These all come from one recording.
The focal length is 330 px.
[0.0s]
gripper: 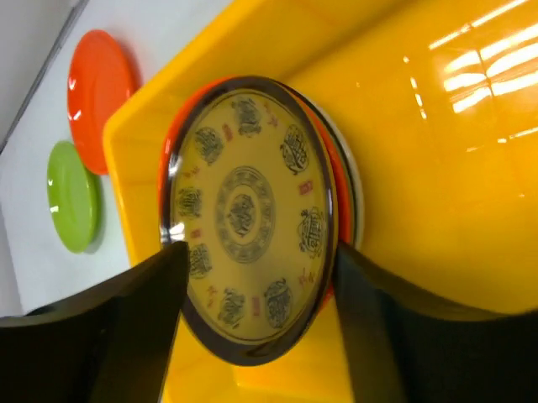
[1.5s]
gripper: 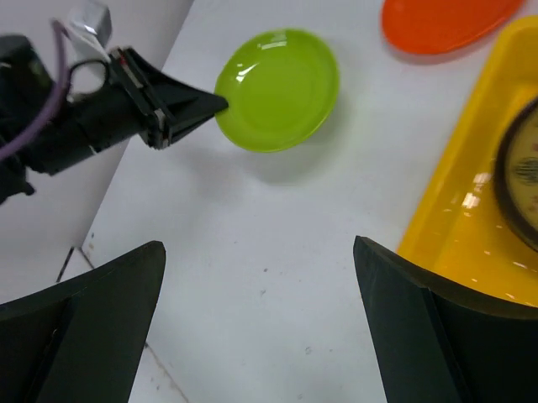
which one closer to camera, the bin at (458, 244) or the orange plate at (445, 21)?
The bin
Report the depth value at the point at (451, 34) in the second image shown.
Approximately 33.8 centimeters
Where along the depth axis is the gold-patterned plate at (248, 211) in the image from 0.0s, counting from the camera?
Approximately 18.0 centimeters
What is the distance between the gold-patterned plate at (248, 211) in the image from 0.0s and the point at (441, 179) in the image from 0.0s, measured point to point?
Approximately 9.8 centimeters
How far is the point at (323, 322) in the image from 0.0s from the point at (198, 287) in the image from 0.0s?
Approximately 8.3 centimeters
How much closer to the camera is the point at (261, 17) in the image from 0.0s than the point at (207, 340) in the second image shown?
28.7 centimeters
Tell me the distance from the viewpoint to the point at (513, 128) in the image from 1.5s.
Approximately 25.8 centimeters
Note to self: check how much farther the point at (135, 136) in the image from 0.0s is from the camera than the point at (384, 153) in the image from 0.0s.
Approximately 7.6 centimeters
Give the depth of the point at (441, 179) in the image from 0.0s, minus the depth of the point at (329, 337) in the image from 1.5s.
-17.8 centimeters
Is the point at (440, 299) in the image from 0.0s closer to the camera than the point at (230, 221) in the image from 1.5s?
Yes
